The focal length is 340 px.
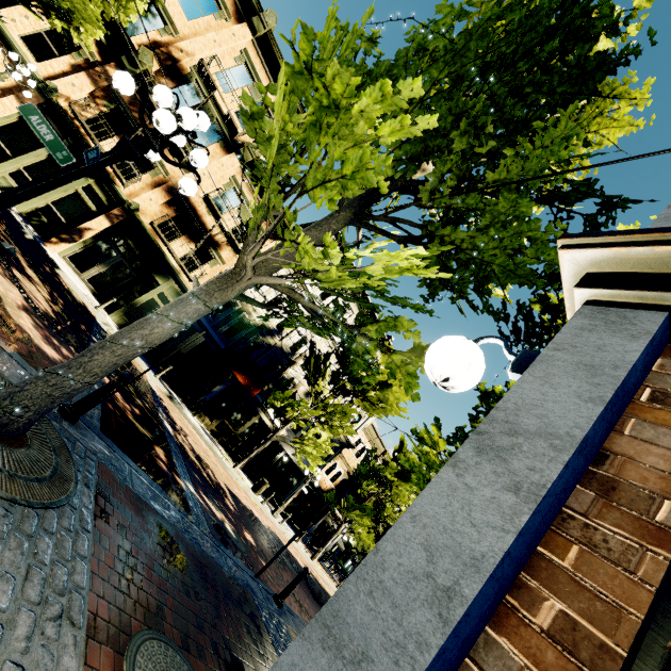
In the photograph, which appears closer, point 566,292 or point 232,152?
point 566,292

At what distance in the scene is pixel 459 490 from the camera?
111 cm

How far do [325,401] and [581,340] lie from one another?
21004 mm

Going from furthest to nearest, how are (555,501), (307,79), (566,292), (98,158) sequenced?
(98,158)
(307,79)
(566,292)
(555,501)

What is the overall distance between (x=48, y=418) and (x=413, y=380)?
4.43m

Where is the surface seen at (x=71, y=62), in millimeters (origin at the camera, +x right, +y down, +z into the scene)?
(-11251, -11654, 14659)

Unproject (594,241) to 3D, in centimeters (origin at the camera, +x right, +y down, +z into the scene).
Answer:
(125, -45, 164)

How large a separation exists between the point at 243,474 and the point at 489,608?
23052 mm

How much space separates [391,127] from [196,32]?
831 inches

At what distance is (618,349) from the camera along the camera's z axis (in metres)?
1.30

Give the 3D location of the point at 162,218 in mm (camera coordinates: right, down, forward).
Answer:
(-8816, -5933, 17426)

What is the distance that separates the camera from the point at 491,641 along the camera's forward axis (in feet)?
2.96

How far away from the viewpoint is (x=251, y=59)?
1844 cm

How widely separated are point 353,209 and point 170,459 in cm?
751

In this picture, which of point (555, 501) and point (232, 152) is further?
point (232, 152)

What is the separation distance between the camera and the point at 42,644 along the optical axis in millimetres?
1969

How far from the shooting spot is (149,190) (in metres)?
16.9

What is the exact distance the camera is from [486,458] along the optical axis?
45.9 inches

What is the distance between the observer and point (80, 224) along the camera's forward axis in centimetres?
1558

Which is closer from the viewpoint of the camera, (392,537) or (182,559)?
(392,537)

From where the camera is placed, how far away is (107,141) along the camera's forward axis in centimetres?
1572

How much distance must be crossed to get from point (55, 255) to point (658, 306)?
1987 centimetres

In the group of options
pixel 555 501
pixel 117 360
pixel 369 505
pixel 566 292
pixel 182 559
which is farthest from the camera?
pixel 369 505
